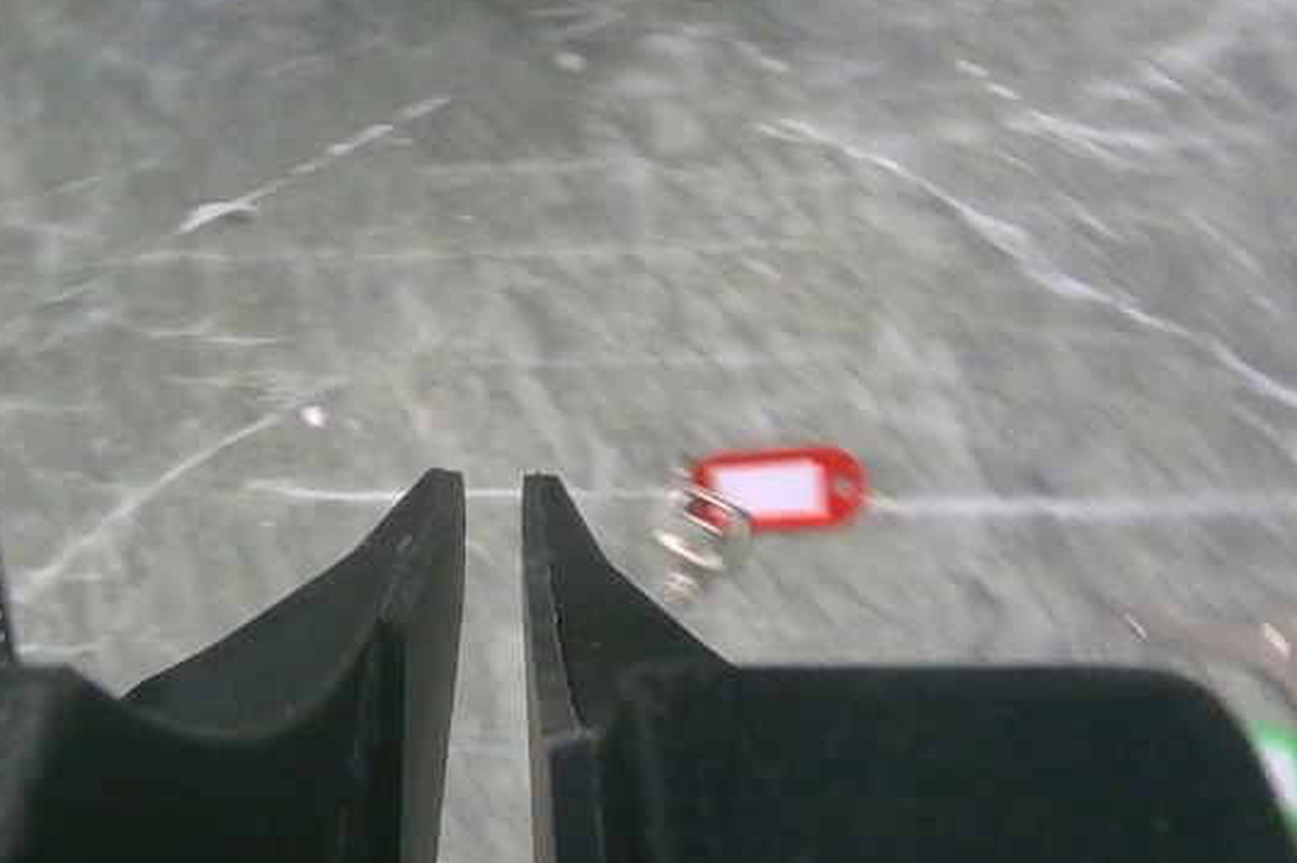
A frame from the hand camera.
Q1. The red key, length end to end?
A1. 0.044 metres

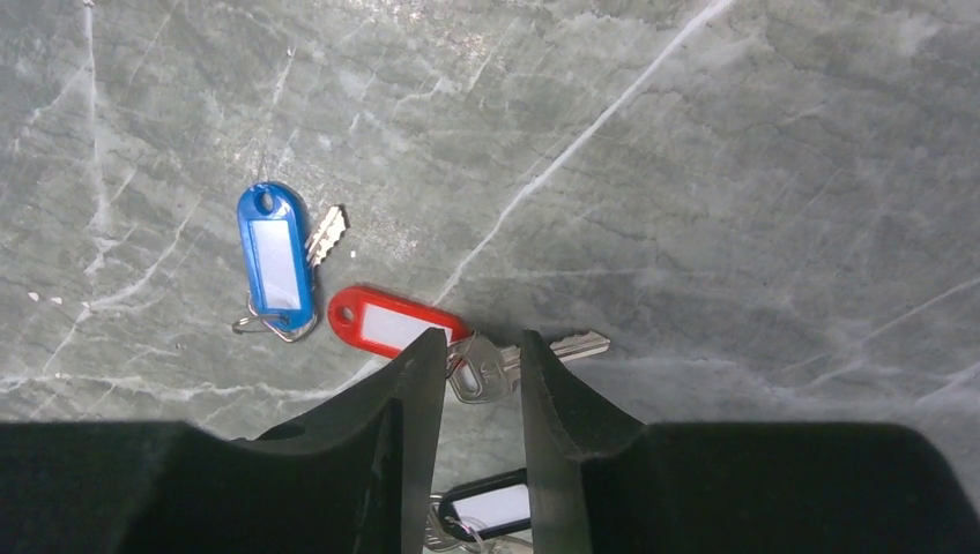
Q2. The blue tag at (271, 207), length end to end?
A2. 0.049 metres

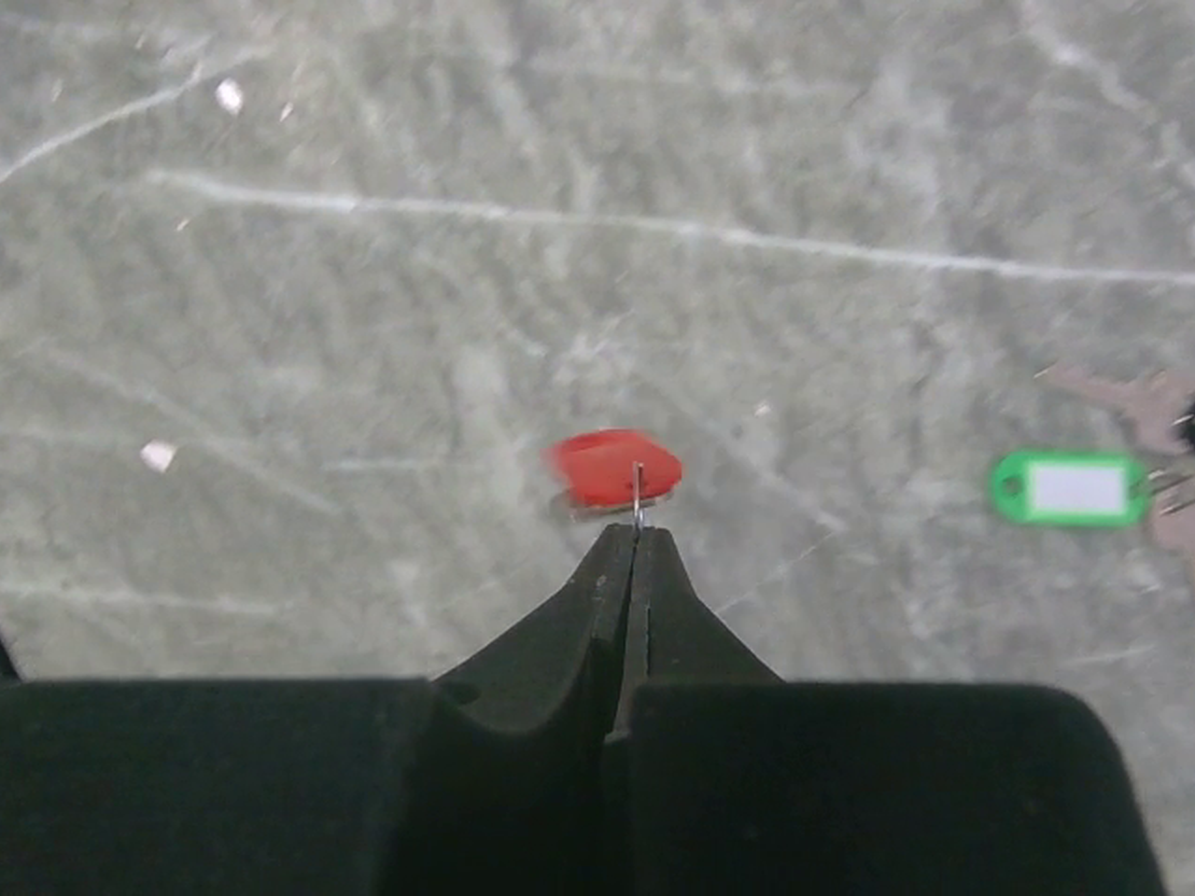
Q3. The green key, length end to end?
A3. 0.049 metres

